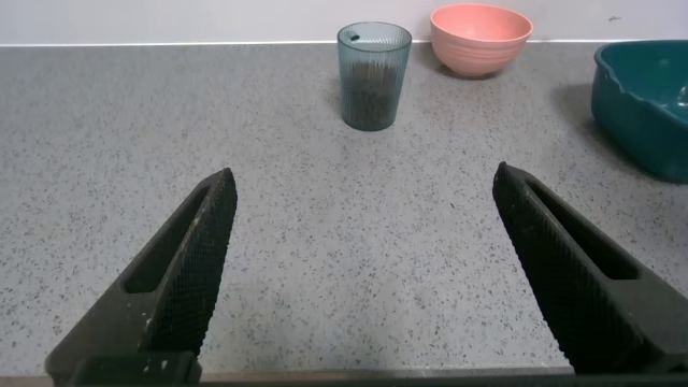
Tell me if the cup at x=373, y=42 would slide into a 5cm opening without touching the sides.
Nope.

